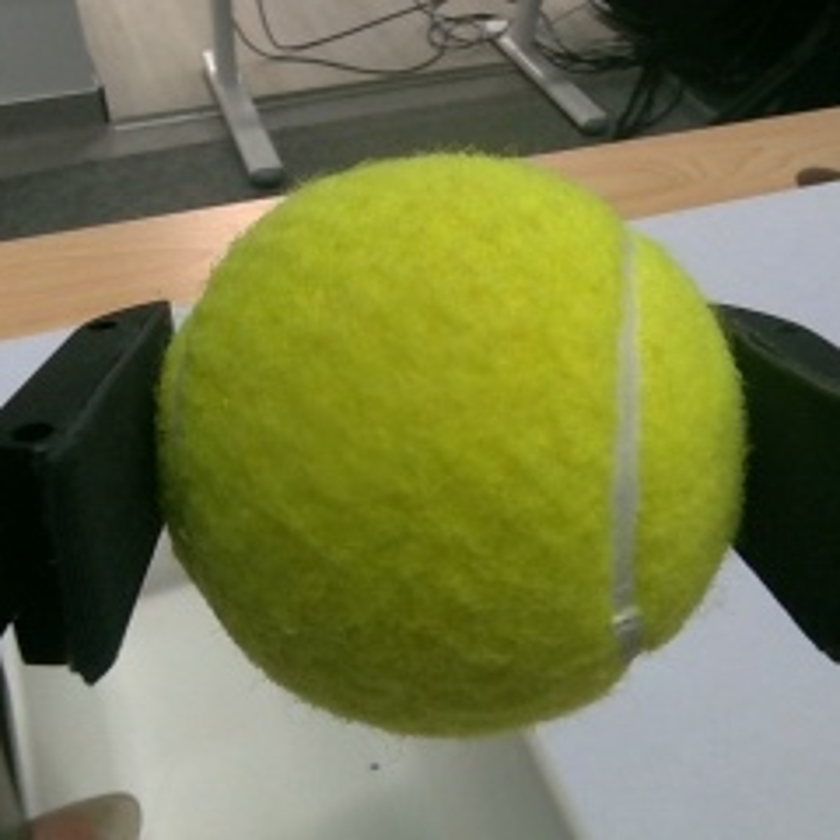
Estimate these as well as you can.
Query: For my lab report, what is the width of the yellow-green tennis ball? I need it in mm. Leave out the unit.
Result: 66
